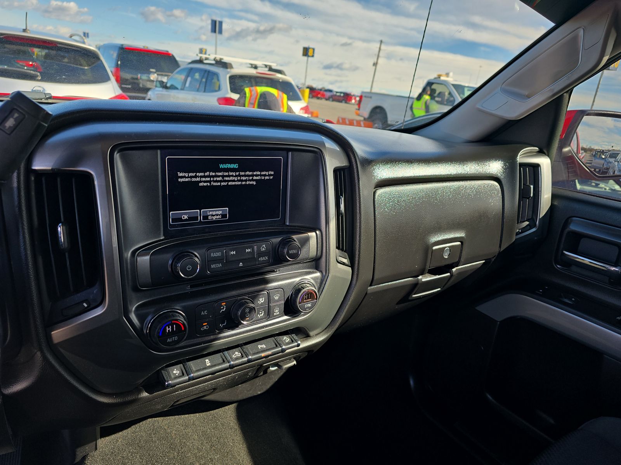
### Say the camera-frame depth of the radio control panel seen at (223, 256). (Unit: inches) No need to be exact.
about 35 inches

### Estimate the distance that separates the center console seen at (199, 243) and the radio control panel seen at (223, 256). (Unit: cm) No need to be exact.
about 4 centimeters

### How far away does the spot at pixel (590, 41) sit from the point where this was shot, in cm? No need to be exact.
about 119 centimeters

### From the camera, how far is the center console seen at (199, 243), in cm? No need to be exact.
about 87 centimeters

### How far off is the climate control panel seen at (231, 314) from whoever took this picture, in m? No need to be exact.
about 0.92 meters

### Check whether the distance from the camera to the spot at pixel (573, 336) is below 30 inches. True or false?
false

